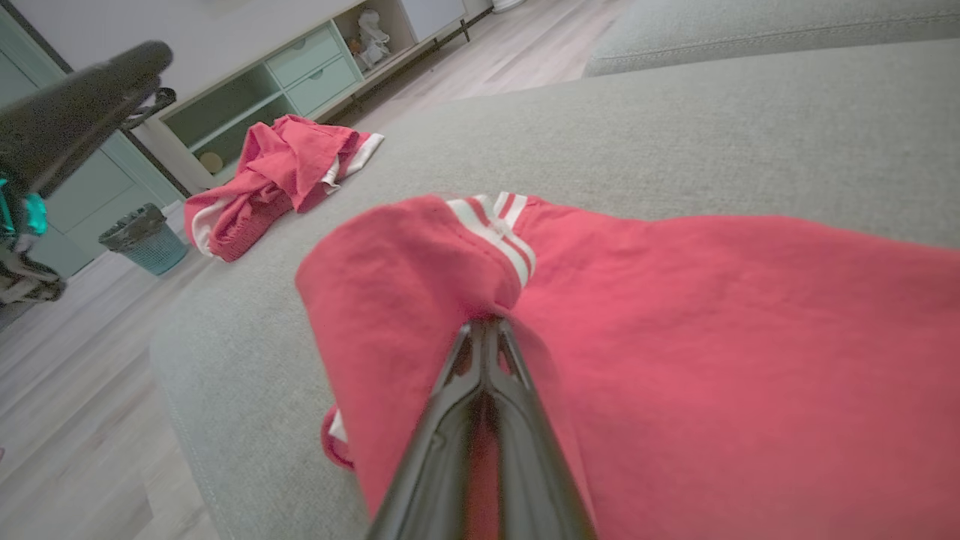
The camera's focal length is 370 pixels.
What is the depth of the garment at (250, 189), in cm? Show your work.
Real size ≈ 19.5 cm
Endpoints: (188, 235), (338, 126)
Size in pixels = √((338 − 188)² + (235 − 126)²) = 185 px
Depth = focal length × real size ÷ size in pixels = 370 × 19.5 ÷ 185 = 39.0 cm
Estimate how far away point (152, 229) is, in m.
1.526
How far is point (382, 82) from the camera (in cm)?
265.4
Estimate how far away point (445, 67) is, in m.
2.330
